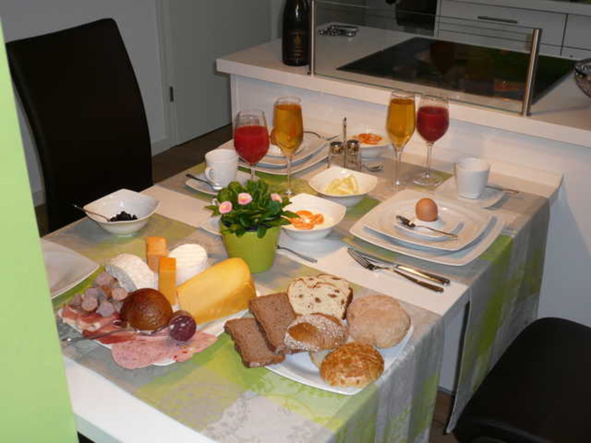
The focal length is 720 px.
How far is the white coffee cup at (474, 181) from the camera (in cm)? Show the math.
Edges: (472, 157), (472, 199)
Actual size ~ 9.6 cm
Size in pixels = 199 - 157 = 42 px
Distance from the camera = focal length * actual size / size in pixels = 720 * 9.6 / 42 = 164.6 cm
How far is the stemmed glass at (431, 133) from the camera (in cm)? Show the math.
Edges: (433, 96), (431, 186)
Actual size ~ 21.5 cm
Size in pixels = sqrt((433 - 431)**2 + (186 - 96)**2) = 90 px
Distance from the camera = focal length * actual size / size in pixels = 720 * 21.5 / 90 = 172.0 cm
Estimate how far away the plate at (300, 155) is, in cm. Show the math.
Edges: (259, 162), (326, 141)
Actual size ~ 18.1 cm
Size in pixels = sqrt((326 - 259)**2 + (162 - 141)**2) = 70 px
Distance from the camera = focal length * actual size / size in pixels = 720 * 18.1 / 70 = 186.2 cm
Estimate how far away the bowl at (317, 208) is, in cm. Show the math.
Edges: (286, 208), (346, 208)
Actual size ~ 12.1 cm
Size in pixels = 346 - 286 = 60 px
Distance from the camera = focal length * actual size / size in pixels = 720 * 12.1 / 60 = 145.2 cm
